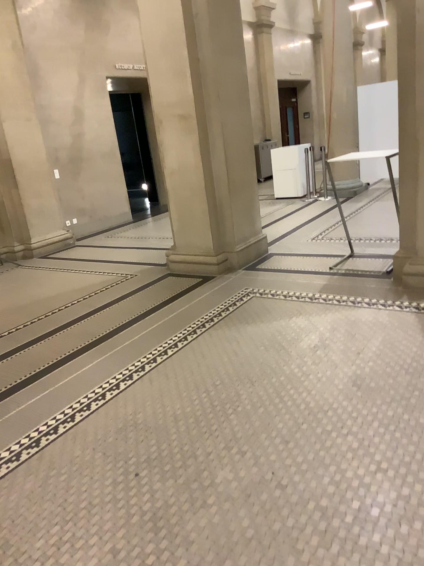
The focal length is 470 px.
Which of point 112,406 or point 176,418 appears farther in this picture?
point 112,406

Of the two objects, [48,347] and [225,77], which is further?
[225,77]

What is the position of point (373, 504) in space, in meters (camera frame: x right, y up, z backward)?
(0.65, -0.91, -1.89)

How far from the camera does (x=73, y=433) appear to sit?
2629 mm

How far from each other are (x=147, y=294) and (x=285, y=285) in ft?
4.55

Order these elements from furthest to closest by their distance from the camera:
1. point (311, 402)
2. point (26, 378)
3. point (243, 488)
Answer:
point (26, 378) > point (311, 402) > point (243, 488)

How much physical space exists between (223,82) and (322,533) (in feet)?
13.9

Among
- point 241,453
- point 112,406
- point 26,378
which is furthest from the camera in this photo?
point 26,378

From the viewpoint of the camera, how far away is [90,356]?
3.61 m

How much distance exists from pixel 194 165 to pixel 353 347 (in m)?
2.70

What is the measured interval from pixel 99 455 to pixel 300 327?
1812mm

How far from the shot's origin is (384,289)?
13.5 feet

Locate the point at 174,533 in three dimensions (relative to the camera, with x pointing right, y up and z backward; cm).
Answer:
(-15, -103, -189)

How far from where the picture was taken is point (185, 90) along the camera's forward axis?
15.8ft

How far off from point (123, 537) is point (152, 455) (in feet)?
1.62

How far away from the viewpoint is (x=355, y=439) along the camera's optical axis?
2.27m

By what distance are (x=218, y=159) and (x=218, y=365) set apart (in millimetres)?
2544

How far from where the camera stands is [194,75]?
187 inches

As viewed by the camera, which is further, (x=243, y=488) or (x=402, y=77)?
(x=402, y=77)

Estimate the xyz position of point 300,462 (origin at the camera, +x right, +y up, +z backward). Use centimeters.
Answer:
(42, -86, -218)

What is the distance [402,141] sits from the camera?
13.5ft

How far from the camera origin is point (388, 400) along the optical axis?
256 centimetres

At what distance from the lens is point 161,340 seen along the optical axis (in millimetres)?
3689
